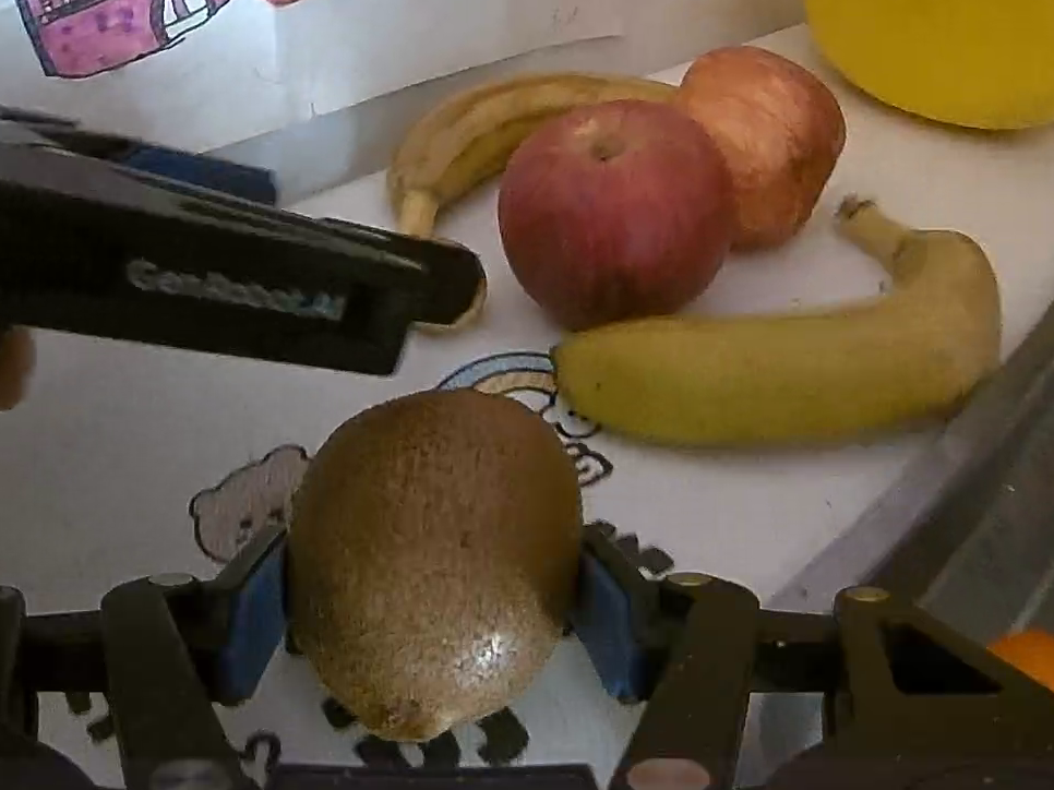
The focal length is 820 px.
The span of the brown kiwi seen at (435, 515) from edge to edge is 1.7 inches.
The distance between the lens and the orange-toned fruit seen at (1035, 654) is 4.2 inches.
From the camera's viewpoint, the closer of the metal tray seen at (1006, 535) and the brown kiwi seen at (435, 515) is the brown kiwi.
A straight line from the orange-toned fruit seen at (1035, 654) to the metal tray seen at (1006, 535) would be 2.3 inches long.
